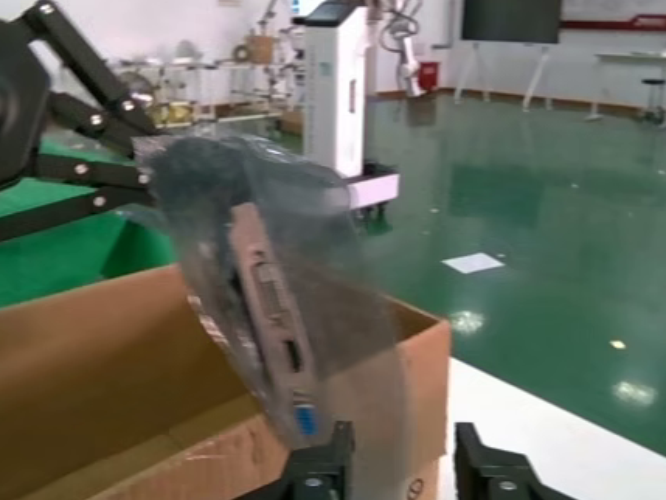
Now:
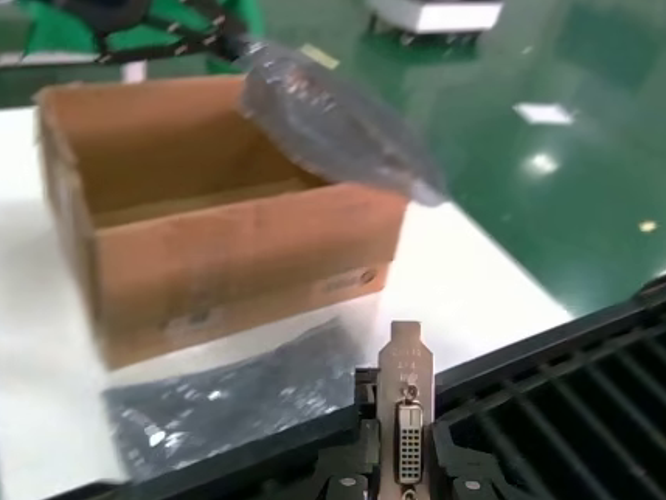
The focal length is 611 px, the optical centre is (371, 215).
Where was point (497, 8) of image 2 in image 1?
[395, 179]
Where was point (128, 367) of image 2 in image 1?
out of view
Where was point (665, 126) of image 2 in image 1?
[585, 247]
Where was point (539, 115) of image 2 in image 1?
[471, 265]
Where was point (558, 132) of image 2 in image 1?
[493, 277]
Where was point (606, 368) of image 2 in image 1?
out of view
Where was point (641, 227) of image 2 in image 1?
[614, 346]
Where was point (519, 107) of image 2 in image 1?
[449, 262]
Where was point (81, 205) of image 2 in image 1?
out of view
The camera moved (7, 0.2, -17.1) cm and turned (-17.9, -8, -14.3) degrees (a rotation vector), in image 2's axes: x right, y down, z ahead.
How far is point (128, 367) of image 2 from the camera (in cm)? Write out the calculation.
Match in image 1: out of view, so can't triangulate
Depth by eye ≈ 56.4 cm
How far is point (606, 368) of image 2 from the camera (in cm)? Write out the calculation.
Match in image 1: out of view, so can't triangulate
Depth by eye ≈ 51.5 cm
